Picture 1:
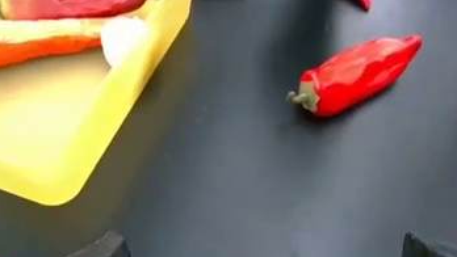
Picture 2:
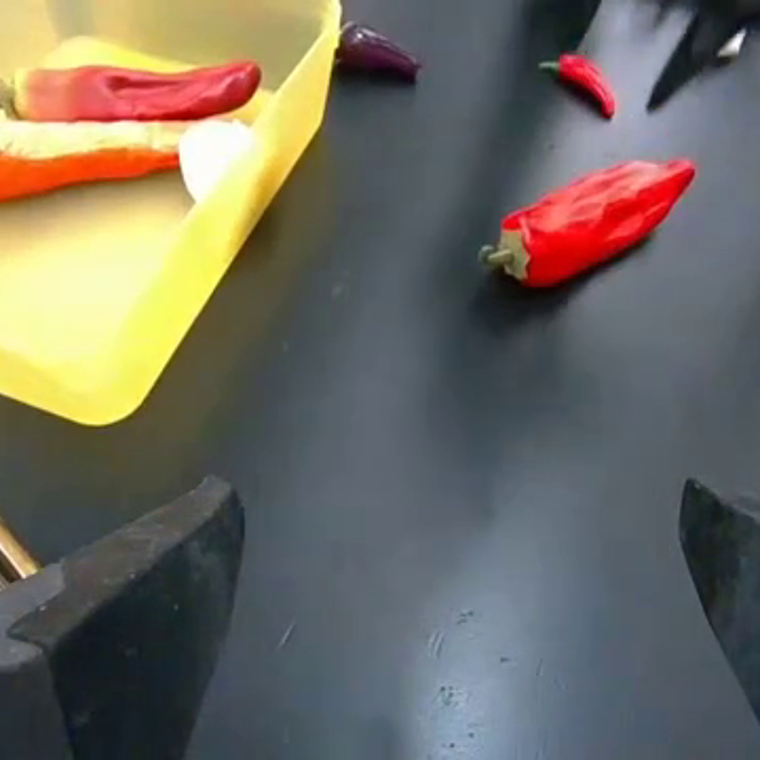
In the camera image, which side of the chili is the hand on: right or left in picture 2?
right
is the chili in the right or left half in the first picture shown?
left
